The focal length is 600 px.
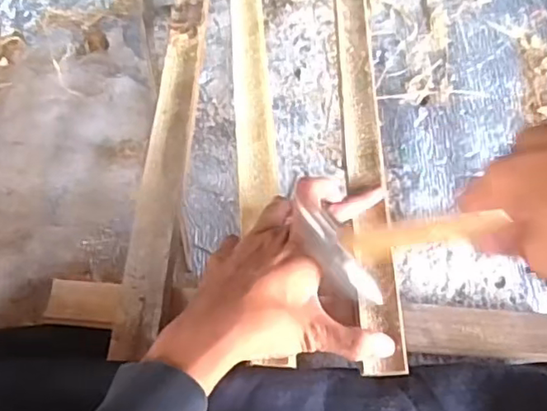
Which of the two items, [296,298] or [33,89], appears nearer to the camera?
[296,298]

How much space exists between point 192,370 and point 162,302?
0.098m

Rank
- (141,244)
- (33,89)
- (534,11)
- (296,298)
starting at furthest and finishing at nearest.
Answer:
(534,11) → (33,89) → (141,244) → (296,298)

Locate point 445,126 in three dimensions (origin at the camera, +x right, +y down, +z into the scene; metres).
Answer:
(0.172, -0.079, 0.629)

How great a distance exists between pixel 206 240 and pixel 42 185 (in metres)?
0.168

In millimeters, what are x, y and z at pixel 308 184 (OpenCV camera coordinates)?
(24, -15, 444)

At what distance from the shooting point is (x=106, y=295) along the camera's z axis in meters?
0.449

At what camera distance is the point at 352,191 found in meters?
0.502

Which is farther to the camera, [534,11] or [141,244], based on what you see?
[534,11]

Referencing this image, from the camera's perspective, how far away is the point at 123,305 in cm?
44.2

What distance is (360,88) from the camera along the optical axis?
0.567m

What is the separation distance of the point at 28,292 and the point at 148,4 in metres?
0.342

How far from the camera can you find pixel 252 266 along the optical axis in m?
0.420

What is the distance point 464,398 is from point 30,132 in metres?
0.459

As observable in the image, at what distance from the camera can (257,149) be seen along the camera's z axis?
1.741ft

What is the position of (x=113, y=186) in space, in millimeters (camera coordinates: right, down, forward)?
(-160, -19, 590)

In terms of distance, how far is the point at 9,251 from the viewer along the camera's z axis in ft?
1.772

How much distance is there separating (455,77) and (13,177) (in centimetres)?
46.1

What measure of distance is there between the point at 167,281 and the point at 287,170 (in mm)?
202

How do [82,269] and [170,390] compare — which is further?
[82,269]

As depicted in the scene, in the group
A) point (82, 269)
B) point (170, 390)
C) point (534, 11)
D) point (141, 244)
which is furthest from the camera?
point (534, 11)

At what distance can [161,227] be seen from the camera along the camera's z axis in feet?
1.569

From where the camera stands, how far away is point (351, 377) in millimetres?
418
